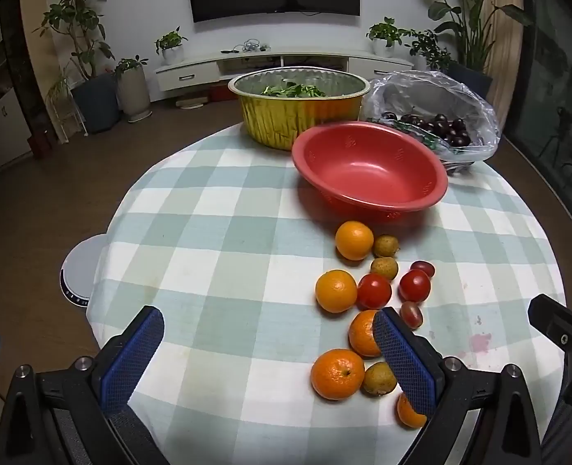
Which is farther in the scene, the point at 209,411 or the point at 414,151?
the point at 414,151

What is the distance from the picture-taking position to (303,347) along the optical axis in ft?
0.64

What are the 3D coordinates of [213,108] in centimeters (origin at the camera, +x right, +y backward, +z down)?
(-57.1, -182.6, -101.2)

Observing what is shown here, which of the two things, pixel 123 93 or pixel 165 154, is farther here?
pixel 123 93

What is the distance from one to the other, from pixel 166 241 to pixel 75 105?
256.6 cm

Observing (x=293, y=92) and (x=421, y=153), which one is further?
(x=293, y=92)

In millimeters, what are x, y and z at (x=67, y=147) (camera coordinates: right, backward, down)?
(-2180, -1736, -879)

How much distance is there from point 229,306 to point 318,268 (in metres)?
0.09

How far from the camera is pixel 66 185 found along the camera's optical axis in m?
1.27

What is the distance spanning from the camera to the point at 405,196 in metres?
0.32

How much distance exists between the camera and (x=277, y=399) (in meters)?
0.17

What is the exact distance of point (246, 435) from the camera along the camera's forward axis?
0.14 meters

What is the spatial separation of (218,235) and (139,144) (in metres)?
1.69

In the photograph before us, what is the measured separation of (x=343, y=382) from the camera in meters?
0.15

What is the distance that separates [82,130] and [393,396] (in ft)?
10.12

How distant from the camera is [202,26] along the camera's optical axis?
1.53 metres

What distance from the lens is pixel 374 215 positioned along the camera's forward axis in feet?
0.85

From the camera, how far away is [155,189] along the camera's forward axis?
0.35 m

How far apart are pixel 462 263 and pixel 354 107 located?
274mm

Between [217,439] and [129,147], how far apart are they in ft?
6.21

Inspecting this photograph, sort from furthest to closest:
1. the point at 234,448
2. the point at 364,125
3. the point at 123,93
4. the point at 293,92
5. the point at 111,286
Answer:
the point at 123,93
the point at 293,92
the point at 364,125
the point at 111,286
the point at 234,448

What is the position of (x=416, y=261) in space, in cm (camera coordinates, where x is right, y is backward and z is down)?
(13.4, -23.5, 2.9)

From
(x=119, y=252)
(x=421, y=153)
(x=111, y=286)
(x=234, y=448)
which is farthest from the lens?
(x=421, y=153)
